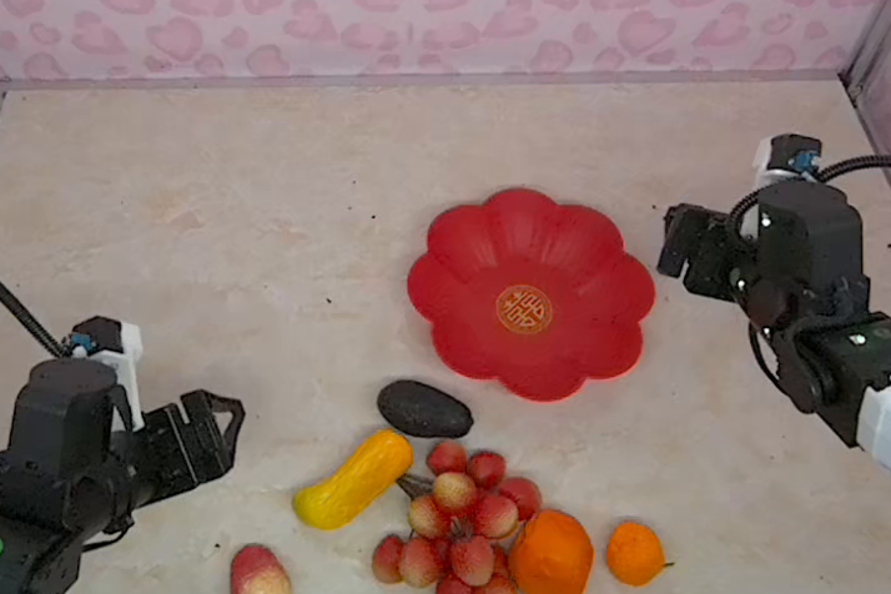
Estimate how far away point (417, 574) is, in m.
0.782
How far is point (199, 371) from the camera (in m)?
0.967
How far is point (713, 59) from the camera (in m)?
1.259
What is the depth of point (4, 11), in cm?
118.2
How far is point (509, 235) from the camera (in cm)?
105.5
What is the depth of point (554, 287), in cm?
103.7
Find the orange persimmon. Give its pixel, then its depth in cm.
(552, 554), 79.2 cm
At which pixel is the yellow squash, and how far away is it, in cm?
(326, 503), 84.1 cm
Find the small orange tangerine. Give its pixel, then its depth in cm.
(634, 550), 81.1 cm
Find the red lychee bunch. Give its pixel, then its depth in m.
(468, 517), 0.796 m
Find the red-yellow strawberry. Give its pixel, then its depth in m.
(261, 584), 0.792 m
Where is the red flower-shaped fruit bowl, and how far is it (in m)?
(537, 297), 1.023 m
